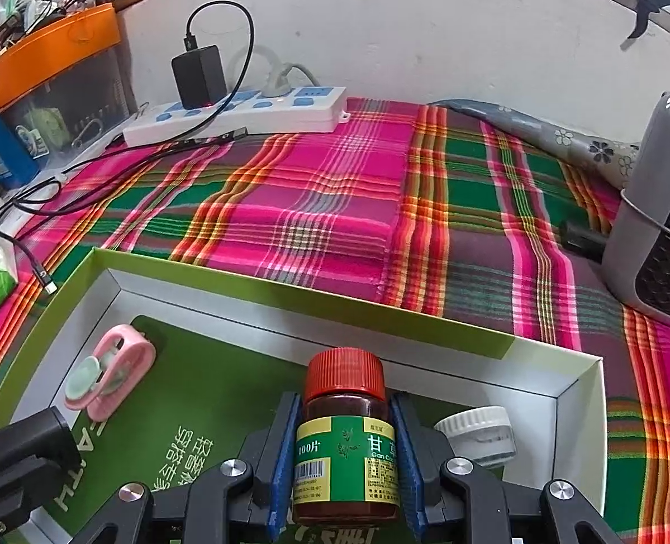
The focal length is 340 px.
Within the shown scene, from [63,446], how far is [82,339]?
69 mm

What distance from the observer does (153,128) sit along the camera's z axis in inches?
12.65

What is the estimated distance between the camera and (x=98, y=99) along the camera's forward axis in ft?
1.272

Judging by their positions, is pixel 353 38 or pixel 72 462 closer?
pixel 72 462

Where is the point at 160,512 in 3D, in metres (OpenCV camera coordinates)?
(-0.043, 0.055, 0.059)

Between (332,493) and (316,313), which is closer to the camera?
(332,493)

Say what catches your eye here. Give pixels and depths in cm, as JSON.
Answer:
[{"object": "brown pill bottle", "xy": [344, 454], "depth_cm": 8.3}, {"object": "mint disc", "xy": [84, 376], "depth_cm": 11.4}, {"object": "white-lidded jar", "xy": [477, 435], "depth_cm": 9.0}]

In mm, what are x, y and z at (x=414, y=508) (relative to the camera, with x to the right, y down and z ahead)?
(19, 55, 65)

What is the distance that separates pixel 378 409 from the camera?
0.096 meters

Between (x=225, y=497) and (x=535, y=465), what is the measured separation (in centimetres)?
11.2

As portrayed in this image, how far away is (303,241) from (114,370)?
117mm

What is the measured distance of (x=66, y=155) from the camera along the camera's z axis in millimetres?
367

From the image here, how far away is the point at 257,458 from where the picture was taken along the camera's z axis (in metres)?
0.079

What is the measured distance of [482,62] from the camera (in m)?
0.306

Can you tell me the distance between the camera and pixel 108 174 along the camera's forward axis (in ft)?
0.995

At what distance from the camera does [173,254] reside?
197 millimetres

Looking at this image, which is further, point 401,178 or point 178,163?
point 178,163

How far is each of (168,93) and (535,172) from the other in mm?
514
